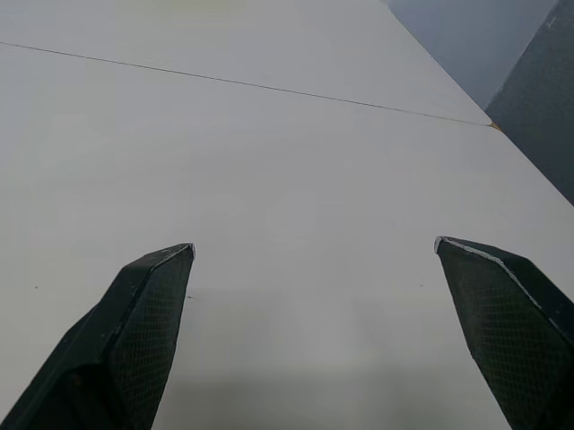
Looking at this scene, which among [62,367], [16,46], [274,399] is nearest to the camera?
[62,367]

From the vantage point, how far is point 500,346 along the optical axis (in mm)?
73

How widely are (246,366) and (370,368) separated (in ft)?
0.143

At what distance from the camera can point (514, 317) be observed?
6.9cm

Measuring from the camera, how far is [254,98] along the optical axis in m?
0.266

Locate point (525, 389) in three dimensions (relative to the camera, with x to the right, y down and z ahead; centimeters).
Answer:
(4.6, 3.3, 6.6)

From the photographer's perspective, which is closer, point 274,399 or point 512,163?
point 274,399

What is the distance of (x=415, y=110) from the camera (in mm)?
317

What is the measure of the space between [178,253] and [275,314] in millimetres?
56

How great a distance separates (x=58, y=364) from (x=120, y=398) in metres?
0.012

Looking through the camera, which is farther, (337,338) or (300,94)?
(300,94)

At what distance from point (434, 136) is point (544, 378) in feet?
0.845

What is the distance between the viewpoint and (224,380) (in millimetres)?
102

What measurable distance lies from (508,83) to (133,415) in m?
0.815

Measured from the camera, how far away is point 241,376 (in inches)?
4.20

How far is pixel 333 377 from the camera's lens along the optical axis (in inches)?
4.69

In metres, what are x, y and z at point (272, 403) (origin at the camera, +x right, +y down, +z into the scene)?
(-0.003, 0.057, 0.106)

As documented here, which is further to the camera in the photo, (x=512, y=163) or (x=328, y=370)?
(x=512, y=163)

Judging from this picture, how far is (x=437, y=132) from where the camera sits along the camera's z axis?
0.973 ft

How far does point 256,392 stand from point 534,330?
0.075m

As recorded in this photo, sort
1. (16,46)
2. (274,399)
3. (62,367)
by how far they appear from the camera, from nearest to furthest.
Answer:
1. (62,367)
2. (274,399)
3. (16,46)

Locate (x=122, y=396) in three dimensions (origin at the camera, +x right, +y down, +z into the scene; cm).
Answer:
(-2.8, 3.2, 6.1)

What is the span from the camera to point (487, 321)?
0.077 meters
